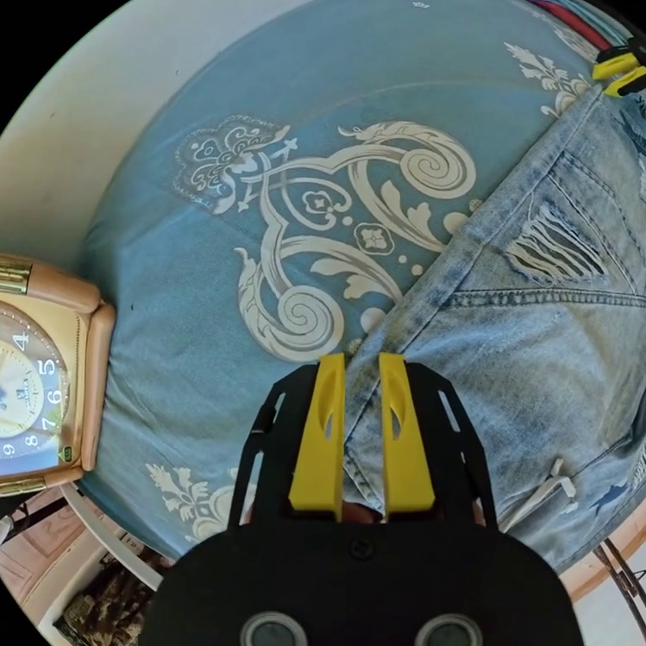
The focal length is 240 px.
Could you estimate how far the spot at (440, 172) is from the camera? 175 mm
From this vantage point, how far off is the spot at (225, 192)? 210 mm
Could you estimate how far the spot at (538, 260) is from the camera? 153 mm
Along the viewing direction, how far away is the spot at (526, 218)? 156 mm
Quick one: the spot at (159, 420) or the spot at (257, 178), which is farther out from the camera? the spot at (159, 420)
